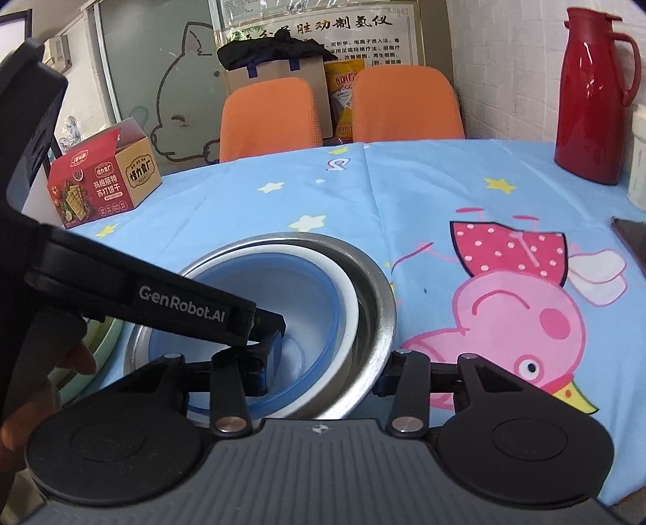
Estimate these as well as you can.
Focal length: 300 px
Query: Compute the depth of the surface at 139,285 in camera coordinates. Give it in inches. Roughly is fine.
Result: 3
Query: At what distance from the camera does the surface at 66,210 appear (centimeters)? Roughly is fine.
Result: 46
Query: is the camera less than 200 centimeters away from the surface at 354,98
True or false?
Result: true
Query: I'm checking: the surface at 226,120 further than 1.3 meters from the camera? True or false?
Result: false
